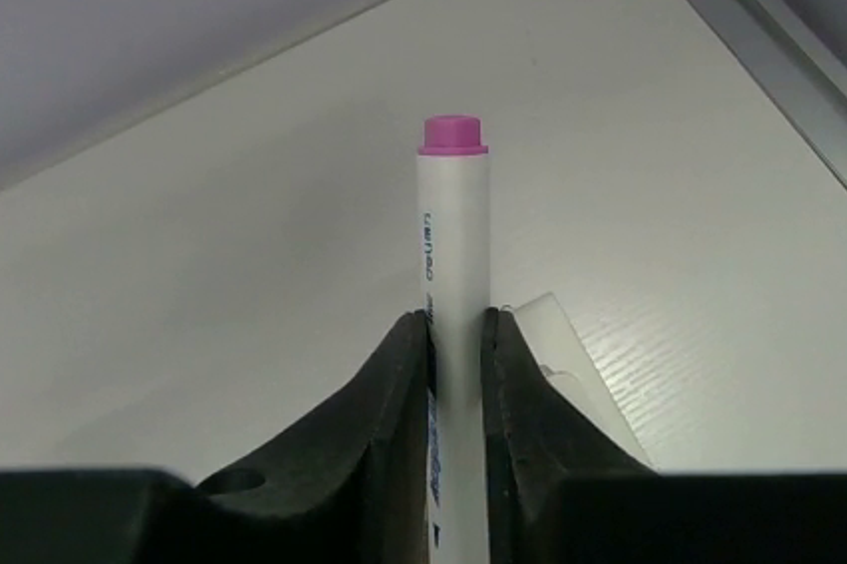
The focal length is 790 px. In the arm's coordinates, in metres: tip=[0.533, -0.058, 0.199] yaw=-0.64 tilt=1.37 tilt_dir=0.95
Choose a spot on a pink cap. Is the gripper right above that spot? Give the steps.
Pink cap: at (449, 134)
Spot straight below the gripper: (458, 332)
Gap right in the picture ≈ 0.002 m
Gap up in the picture ≈ 0.024 m
Picture right, in the arm's axes = (cos(yaw), sin(yaw)) = (cos(-0.64), sin(-0.64)) = (0.802, -0.597)
Picture up, in the arm's axes = (-sin(yaw), cos(yaw)) = (0.597, 0.802)
Move = gap right × picture right + gap up × picture up = 0.002 × (0.802, -0.597) + 0.024 × (0.597, 0.802) = (0.016, 0.018) m
Target = tip + move = (0.533, -0.058) + (0.016, 0.018) = (0.549, -0.040) m
Distance to move = √(0.016² + 0.018²) = 0.024 m
Lined up (within 0.02 m)? 0.024 ≥ 0.02, so no
